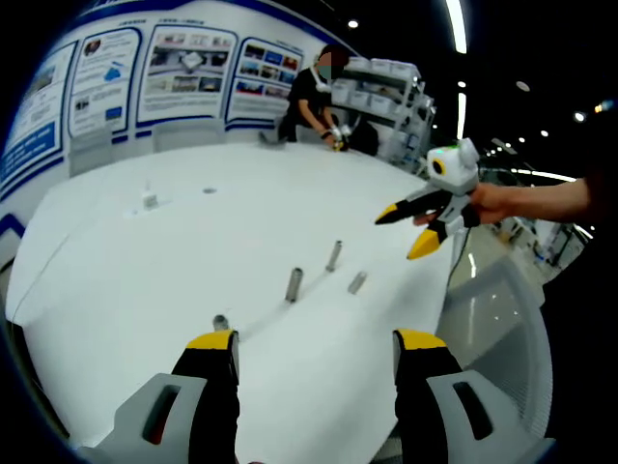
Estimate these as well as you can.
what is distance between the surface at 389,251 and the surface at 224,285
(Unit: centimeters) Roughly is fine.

35 centimeters

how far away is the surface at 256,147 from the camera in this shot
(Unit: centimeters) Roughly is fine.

105 centimeters

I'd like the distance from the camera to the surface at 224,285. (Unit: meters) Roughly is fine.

0.27 meters

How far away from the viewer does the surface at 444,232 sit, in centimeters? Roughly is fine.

23 centimeters

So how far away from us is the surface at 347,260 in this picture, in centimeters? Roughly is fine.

39 centimeters

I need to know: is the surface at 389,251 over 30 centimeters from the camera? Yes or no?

Yes

